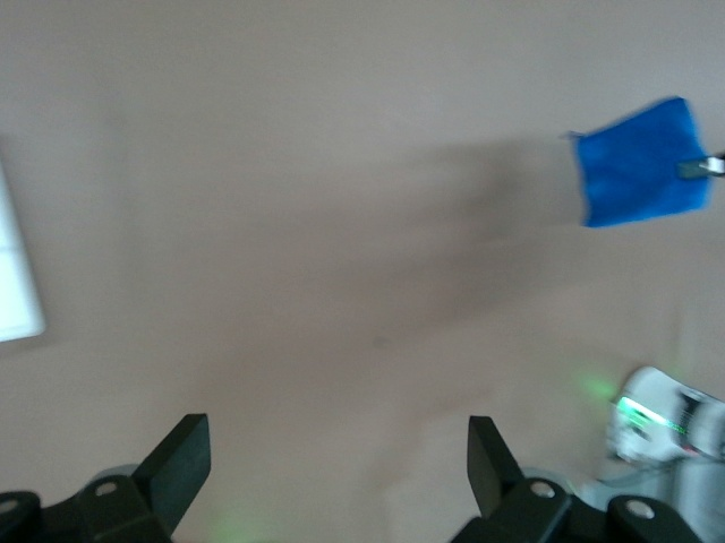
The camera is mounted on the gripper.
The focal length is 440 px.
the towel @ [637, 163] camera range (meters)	0.659
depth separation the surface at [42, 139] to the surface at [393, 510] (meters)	0.320
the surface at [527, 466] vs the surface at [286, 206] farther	surface at [527, 466]
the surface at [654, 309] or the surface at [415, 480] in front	surface at [415, 480]
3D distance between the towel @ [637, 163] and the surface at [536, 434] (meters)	0.592
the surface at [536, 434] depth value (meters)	0.947
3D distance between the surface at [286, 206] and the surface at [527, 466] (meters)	0.768
